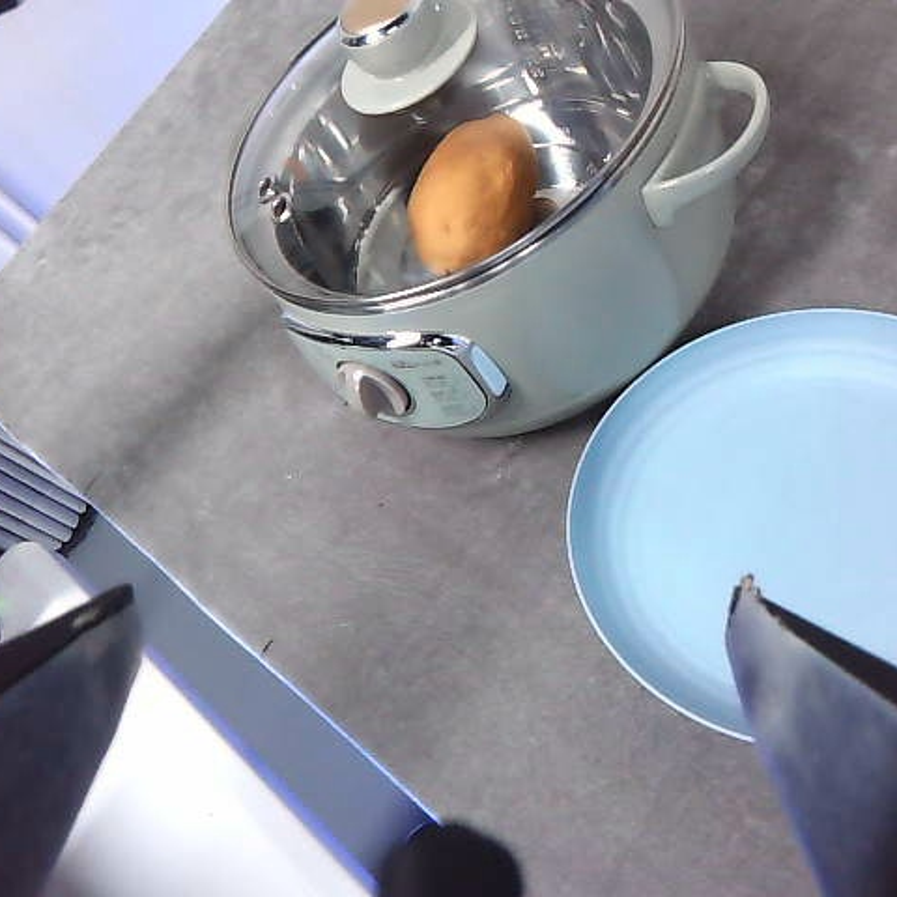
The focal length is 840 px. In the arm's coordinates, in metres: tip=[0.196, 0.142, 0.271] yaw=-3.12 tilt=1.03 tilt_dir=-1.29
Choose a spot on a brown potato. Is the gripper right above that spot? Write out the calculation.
Brown potato: pixel (475, 191)
Spot straight below the gripper: (687, 864)
Gap right in the image: about -0.040 m
Gap up in the image: about 0.292 m
Image right, in the arm's axes = (cos(yaw), sin(yaw)) = (cos(-3.12), sin(-3.12)) = (-1.000, -0.022)
Image up, in the arm's axes = (-sin(yaw), cos(yaw)) = (0.022, -1.000)
Move = gap right * image right + gap up * image up = -0.040 * (-1.000, -0.022) + 0.292 * (0.022, -1.000) = (0.046, -0.291) m
New position = tip + move = (0.196, 0.142) + (0.046, -0.291) = (0.242, -0.149) m
Distance to move = sqrt(0.046^2 + (-0.291)^2) = 0.295 m
Lined up (within 0.02 m)? 0.295 >= 0.02, so no
